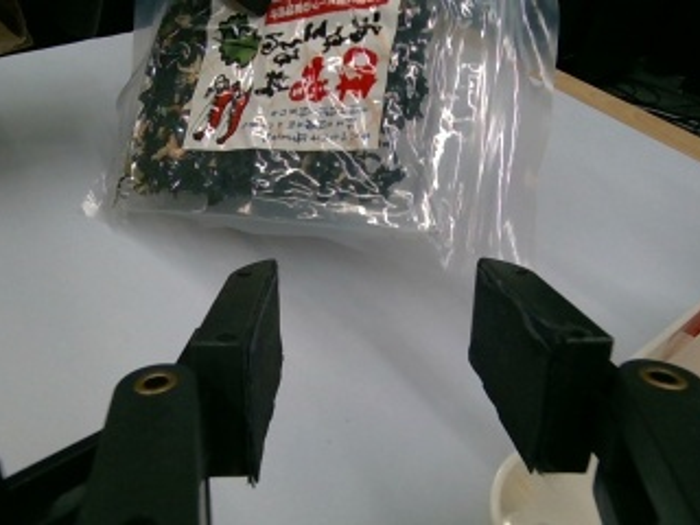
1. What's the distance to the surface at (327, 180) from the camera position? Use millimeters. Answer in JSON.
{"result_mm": 242}
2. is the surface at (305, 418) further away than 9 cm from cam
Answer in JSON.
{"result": true}
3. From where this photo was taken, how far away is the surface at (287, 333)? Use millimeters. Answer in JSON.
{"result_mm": 254}
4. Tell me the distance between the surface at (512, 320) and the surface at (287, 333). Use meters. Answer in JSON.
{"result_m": 0.184}
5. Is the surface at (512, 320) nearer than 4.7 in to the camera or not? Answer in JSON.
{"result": true}
